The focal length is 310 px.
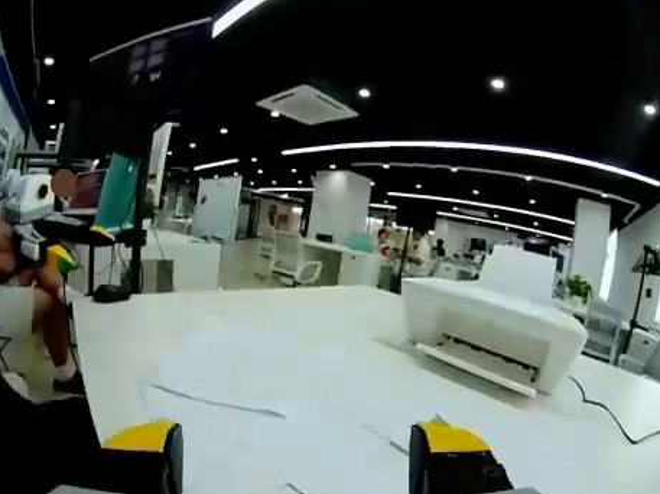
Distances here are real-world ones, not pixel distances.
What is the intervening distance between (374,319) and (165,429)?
0.766 meters

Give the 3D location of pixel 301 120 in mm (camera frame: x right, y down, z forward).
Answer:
(-357, -1758, 3944)

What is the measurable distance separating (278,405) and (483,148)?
14.418 ft

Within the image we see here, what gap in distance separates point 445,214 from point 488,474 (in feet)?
19.329

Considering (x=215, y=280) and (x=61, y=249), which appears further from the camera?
(x=215, y=280)

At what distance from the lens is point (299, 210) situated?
542.3 centimetres

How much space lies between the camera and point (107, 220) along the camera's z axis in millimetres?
776

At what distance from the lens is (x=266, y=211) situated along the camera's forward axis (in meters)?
5.299

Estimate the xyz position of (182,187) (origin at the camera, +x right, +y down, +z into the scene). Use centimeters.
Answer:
(-266.5, -118.1, 508.0)

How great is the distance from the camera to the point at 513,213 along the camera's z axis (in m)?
5.115

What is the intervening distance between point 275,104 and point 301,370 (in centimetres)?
368.9

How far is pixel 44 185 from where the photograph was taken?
0.919 ft

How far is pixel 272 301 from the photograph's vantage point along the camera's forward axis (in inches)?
32.64

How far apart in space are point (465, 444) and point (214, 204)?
3077 mm

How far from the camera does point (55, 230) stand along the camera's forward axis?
311mm

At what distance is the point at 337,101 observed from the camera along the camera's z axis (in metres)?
3.255

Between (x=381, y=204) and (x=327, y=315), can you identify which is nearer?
(x=327, y=315)

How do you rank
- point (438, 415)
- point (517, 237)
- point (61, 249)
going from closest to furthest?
point (61, 249) < point (438, 415) < point (517, 237)

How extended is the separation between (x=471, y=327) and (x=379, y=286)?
3.901m

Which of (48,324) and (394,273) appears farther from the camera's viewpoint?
(394,273)

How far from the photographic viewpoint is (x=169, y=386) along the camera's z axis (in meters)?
0.312

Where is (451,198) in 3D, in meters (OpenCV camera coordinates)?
(2.262, -0.946, 5.328)

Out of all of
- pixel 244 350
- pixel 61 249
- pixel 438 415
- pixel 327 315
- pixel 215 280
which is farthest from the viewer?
pixel 215 280
